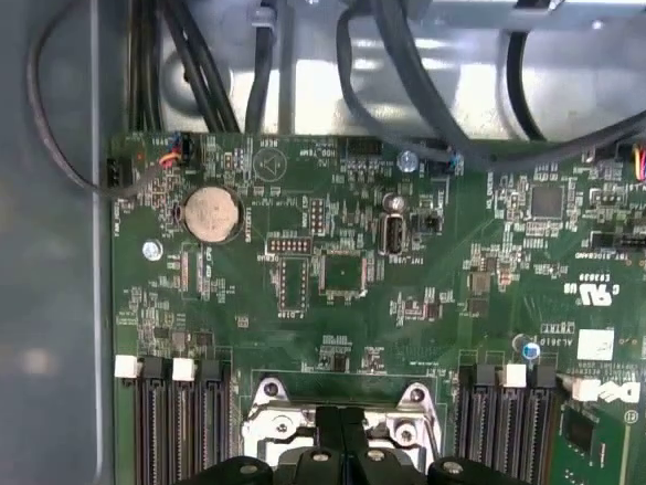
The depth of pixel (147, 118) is 17.4 cm.
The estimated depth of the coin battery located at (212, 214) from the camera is 15.7 cm.
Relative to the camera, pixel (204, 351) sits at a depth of 16.6 cm.
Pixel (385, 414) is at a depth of 16.1 cm.
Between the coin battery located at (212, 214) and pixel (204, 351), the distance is 5.3 cm.
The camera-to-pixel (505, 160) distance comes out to 15.0 cm.
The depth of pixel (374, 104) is 17.4 cm.
